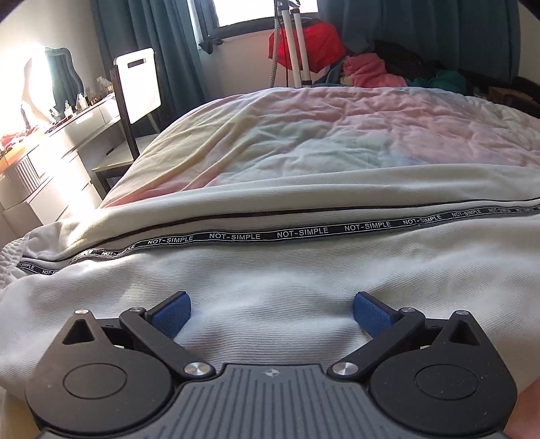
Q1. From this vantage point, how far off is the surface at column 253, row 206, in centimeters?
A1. ~20 centimeters

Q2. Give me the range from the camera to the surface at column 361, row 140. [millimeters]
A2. ~341 millimeters

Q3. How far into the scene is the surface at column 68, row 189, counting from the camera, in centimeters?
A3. ~81 centimeters

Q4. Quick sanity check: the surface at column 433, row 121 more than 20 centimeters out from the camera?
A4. Yes

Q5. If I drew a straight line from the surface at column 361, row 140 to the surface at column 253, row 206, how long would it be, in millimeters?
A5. ~239 millimeters

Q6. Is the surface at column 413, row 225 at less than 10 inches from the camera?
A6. Yes

